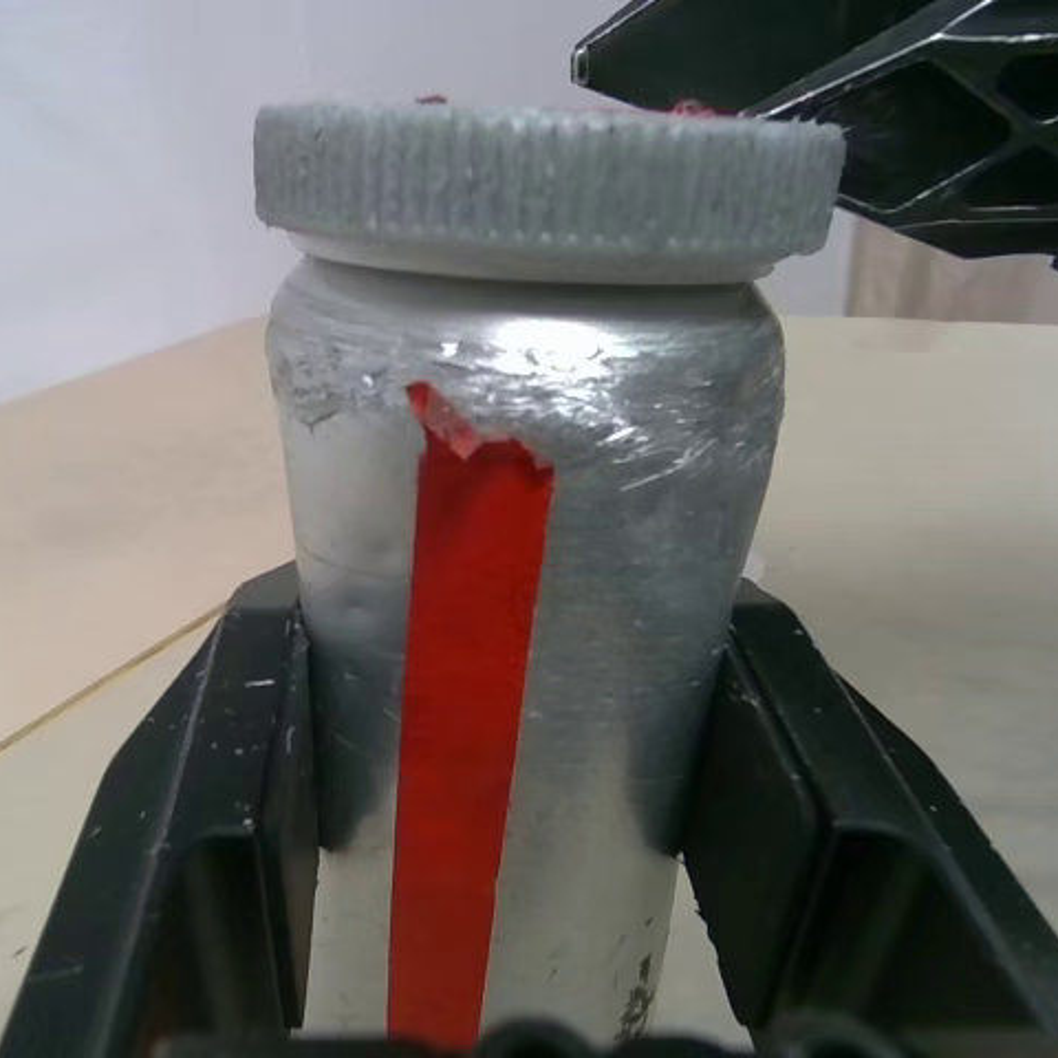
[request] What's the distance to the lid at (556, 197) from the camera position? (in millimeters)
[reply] approximately 56 millimeters
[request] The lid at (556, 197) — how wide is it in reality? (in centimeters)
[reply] approximately 1.0 centimeters
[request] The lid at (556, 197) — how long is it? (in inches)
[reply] approximately 1.6 inches
